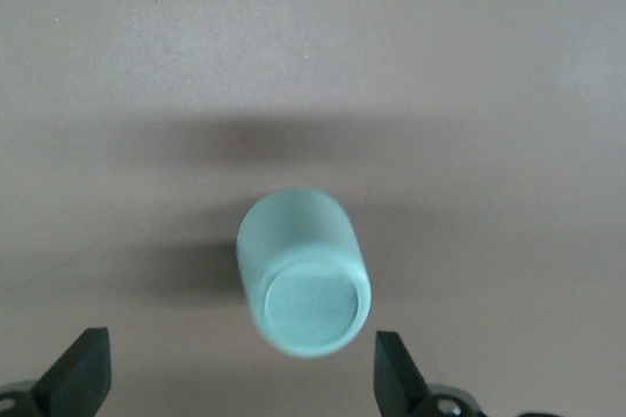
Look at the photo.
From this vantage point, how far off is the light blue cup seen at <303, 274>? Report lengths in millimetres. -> 200 millimetres, roughly.
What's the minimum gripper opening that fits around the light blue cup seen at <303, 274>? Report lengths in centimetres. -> I'd put it at 5.8 centimetres.
